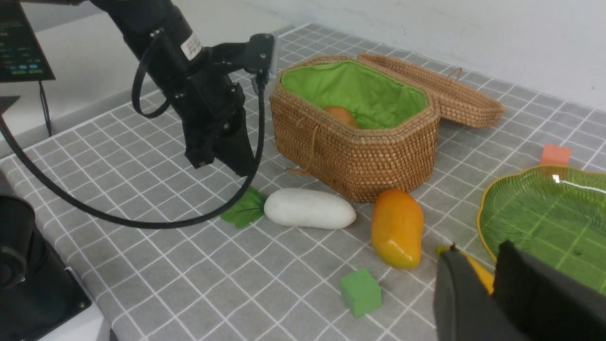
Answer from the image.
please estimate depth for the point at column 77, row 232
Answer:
0.639 m
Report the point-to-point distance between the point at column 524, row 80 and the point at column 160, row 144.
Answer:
0.705 m
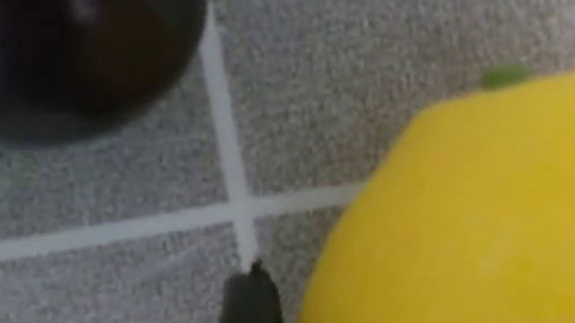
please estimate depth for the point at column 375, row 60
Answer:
0.132 m
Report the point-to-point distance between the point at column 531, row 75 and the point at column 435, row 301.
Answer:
0.050 m
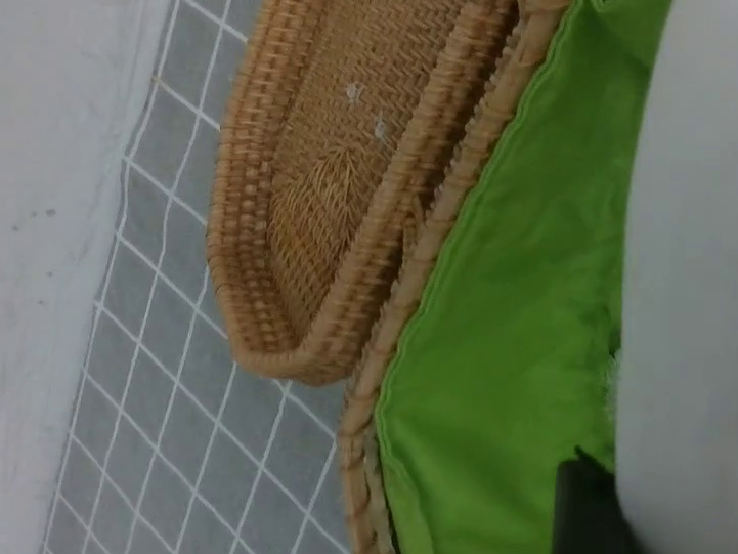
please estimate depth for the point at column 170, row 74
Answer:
0.504 m
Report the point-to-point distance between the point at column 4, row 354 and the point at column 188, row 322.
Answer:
0.116 m
